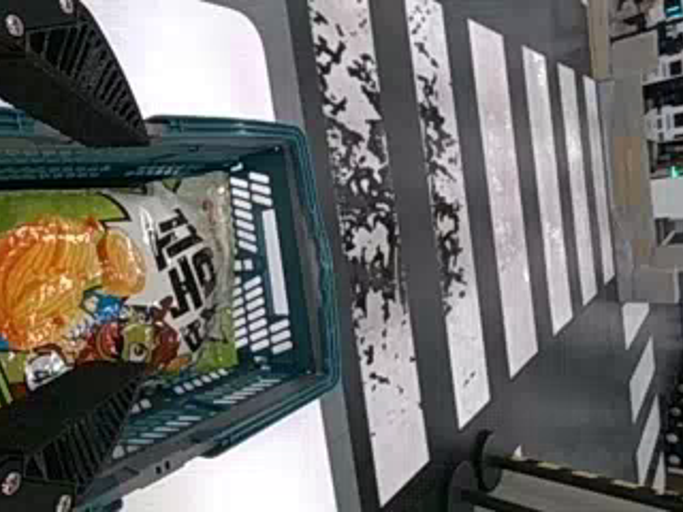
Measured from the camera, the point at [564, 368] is 3.93 m away.
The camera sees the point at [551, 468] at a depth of 2.51 m.
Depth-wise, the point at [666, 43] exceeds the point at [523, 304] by 3.87 m.
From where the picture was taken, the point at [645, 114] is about 7.49 m away.
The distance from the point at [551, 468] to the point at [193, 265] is 2.72 m.
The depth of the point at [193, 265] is 0.34 m.
